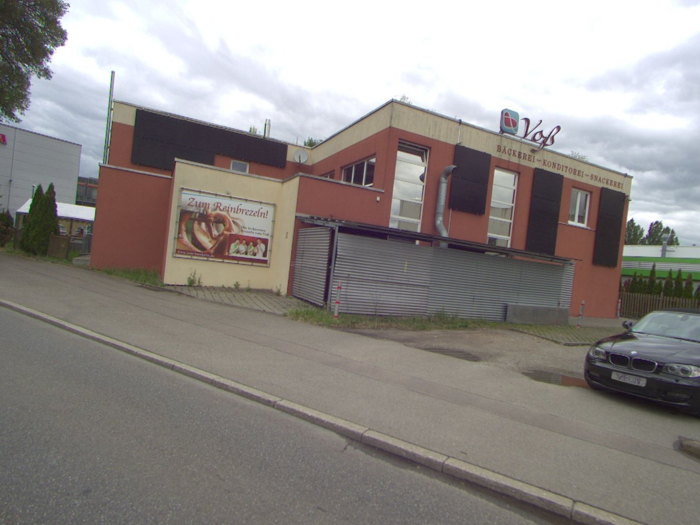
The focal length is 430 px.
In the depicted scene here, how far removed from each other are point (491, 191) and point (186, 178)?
11210 millimetres

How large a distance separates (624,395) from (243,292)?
1124cm

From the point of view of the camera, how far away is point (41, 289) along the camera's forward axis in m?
11.4

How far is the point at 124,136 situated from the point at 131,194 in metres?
3.58

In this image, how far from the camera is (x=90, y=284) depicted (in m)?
13.4

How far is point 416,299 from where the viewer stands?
12.3 meters

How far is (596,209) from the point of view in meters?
19.5

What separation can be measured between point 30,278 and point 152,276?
3.70 meters

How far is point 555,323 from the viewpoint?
48.3 ft

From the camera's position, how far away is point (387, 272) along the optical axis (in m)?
11.9

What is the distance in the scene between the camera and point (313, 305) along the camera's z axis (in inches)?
486

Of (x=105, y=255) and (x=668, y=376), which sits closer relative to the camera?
(x=668, y=376)

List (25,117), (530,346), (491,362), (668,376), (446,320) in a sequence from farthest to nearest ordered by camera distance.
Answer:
(25,117), (446,320), (530,346), (491,362), (668,376)

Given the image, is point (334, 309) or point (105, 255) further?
point (105, 255)

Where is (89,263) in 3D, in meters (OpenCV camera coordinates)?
(-10.85, 0.06, 18.56)

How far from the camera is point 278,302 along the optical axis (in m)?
12.5

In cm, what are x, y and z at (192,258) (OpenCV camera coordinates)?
(-515, -11, 1448)

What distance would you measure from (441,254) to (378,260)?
6.93 feet

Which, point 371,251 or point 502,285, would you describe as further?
point 502,285

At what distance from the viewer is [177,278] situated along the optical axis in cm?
1440

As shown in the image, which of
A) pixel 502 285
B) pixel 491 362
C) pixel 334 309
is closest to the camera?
pixel 491 362

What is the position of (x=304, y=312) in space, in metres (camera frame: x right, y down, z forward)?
(-1.12, 1.19, 10.75)

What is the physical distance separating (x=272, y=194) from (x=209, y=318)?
23.0 feet
